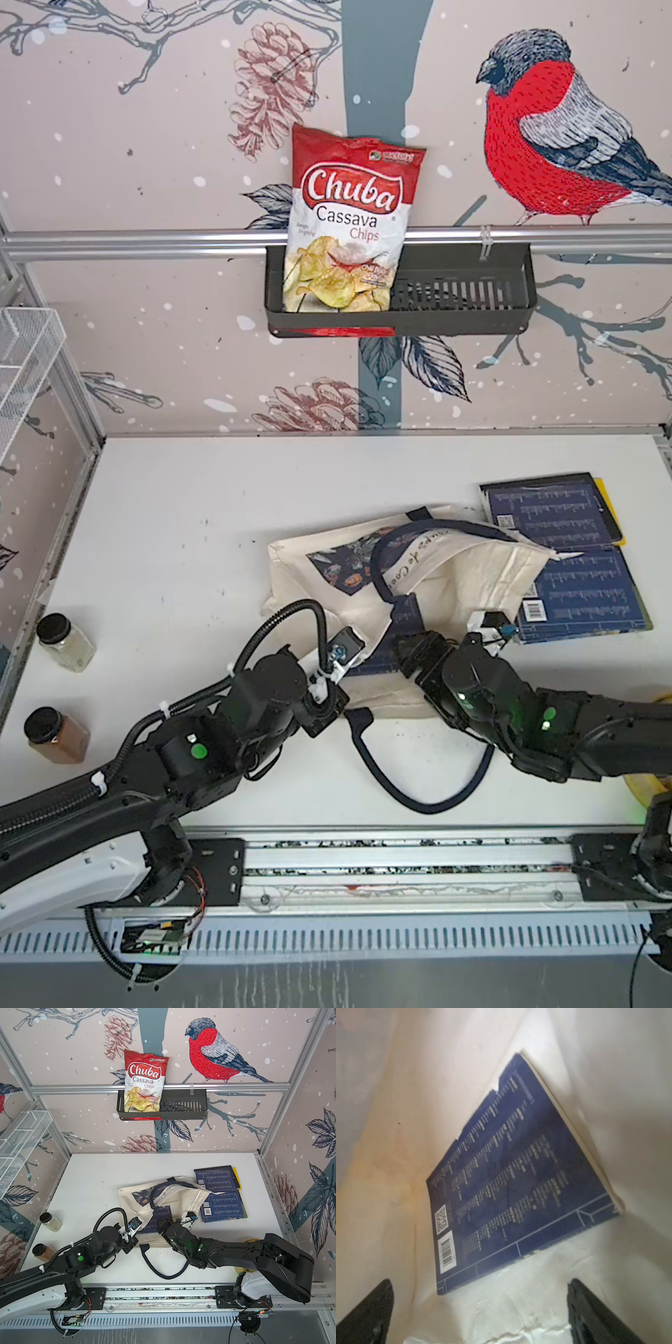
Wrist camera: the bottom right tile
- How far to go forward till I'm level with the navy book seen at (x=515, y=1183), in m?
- About 0.069 metres, forward only.
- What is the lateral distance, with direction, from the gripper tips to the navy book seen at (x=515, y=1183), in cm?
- Close to 2.5 centimetres right.
